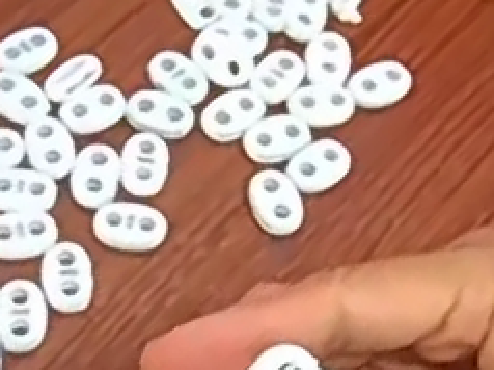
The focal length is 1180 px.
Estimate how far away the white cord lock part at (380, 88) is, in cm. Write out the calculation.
Opposite edges: (347, 84), (412, 84)
True size ≈ 2.3 cm
Size in the image = 412 - 347 = 65 px
Depth = focal length × true size / size in the image = 1180 × 2.3 / 65 = 41.8 cm
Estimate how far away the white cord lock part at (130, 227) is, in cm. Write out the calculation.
Opposite edges: (91, 224), (168, 231)
True size ≈ 2.4 cm
Size in the image = √((168 - 91)² + (231 - 224)²) = 77 px
Depth = focal length × true size / size in the image = 1180 × 2.4 / 77 = 36.8 cm
